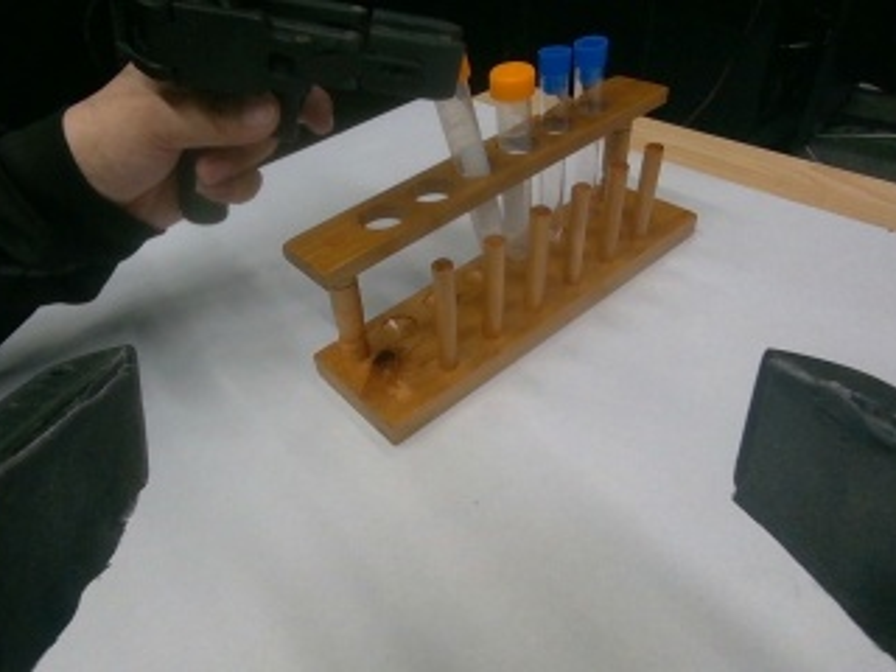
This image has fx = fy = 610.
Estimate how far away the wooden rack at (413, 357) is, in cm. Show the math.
True span ≈ 20.6 cm
Edges: (318, 354), (657, 181)
Span in pixels = √((657 − 318)² + (354 − 181)²) = 381 px
Distance = focal length × true span / span in pixels = 610 × 20.6 / 381 = 33.0 cm
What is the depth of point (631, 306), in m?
0.335
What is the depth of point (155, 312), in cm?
39.3
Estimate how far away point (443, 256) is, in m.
0.398
